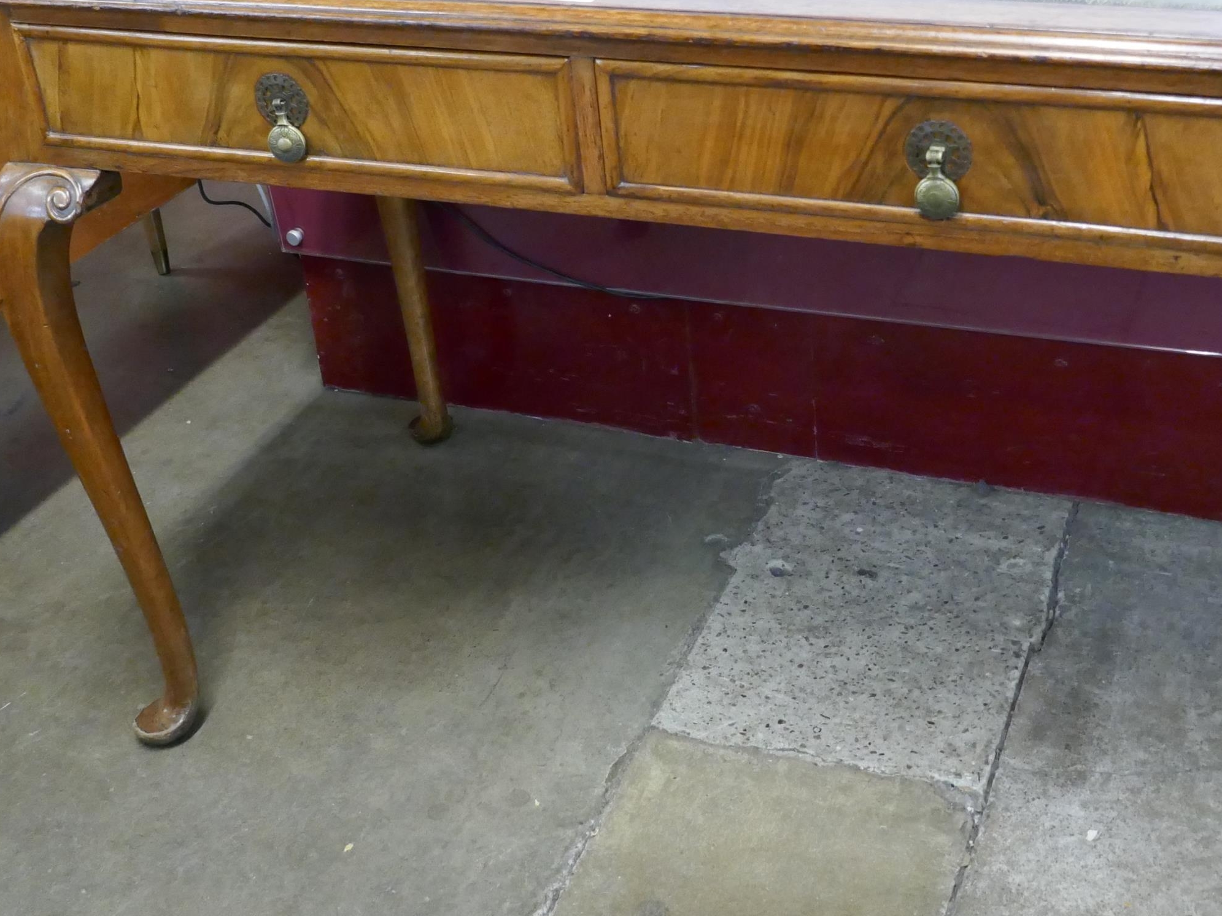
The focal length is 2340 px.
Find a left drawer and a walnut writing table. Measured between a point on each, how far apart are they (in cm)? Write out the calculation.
Left drawer: at (334, 90), depth ≈ 189.8 cm
Walnut writing table: at (784, 108), depth ≈ 177.3 cm
Difference in the image plane ≈ 36.2 cm
Depth difference = 189.8 - 177.3 = 12.5 cm
Distance = √(difference in the image plane² + depth difference²) = √(36.2² + 12.5²) = 38.3 cm
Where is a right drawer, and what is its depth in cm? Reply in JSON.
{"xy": [1009, 153], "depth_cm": 173.1}
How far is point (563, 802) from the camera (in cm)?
218.8
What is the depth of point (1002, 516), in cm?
255.7
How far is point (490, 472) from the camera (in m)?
2.716
